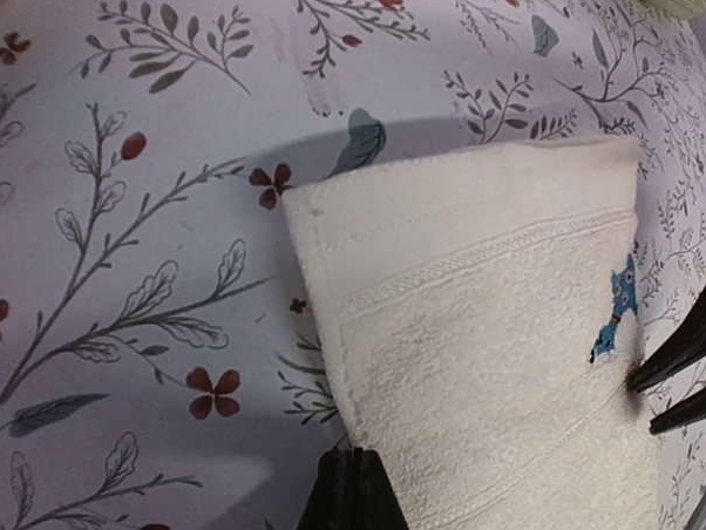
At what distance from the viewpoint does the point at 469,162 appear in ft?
0.36

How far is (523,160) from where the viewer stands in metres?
0.12

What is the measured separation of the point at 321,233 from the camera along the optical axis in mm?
95

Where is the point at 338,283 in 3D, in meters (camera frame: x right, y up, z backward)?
(-0.004, -0.004, -0.096)

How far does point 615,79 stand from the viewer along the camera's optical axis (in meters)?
0.19

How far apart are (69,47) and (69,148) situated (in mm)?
33

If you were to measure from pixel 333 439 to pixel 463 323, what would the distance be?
47 mm

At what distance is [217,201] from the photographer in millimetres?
95

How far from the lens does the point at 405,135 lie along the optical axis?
119 millimetres

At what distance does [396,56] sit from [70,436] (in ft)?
0.48

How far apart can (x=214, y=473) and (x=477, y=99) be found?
146 mm

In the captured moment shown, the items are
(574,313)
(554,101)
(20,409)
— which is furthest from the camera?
(554,101)

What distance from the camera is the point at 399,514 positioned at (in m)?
0.07

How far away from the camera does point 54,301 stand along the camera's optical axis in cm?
7.7

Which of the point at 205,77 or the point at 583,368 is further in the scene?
the point at 583,368

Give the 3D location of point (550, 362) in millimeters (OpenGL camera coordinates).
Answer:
(63, -31, -115)

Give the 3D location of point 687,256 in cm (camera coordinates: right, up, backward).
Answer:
(22.0, 0.6, -19.9)

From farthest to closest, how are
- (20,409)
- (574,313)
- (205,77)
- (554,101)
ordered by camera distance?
(554,101), (574,313), (205,77), (20,409)

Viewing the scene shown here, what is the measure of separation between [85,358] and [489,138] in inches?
5.59

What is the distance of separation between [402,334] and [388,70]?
83mm

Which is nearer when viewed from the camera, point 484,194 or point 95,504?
point 95,504

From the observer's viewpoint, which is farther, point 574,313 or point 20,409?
point 574,313

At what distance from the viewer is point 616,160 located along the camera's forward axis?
139 millimetres
